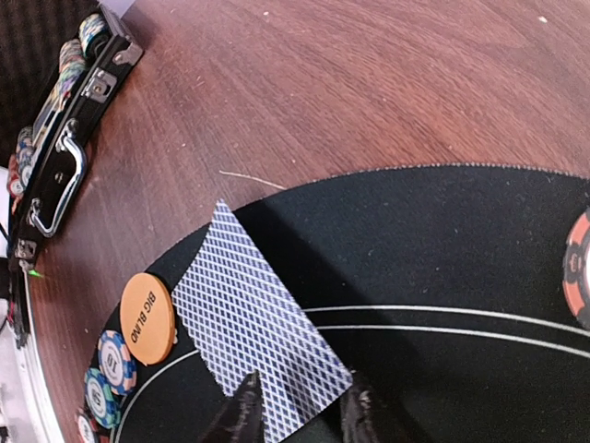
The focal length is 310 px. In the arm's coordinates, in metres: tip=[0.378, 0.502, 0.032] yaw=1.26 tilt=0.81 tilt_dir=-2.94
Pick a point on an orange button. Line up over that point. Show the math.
Orange button: pixel (146, 311)
Spot straight below the gripper: (310, 384)
Error right in the picture ~ -0.093 m
Error up in the picture ~ 0.023 m
Picture right, in the arm's axes = (cos(yaw), sin(yaw)) = (cos(1.26), sin(1.26)) = (0.306, 0.952)
Picture up, in the arm's axes = (-sin(yaw), cos(yaw)) = (-0.952, 0.306)
Move = error right * picture right + error up * picture up = -0.093 * (0.306, 0.952) + 0.023 * (-0.952, 0.306) = (-0.050, -0.081) m
New position = tip + move = (0.378, 0.502) + (-0.050, -0.081) = (0.328, 0.421) m
Distance to move = sqrt((-0.050)**2 + (-0.081)**2) = 0.095 m
Lined up before moving (within 0.02 m)? 0.095 >= 0.02, so no
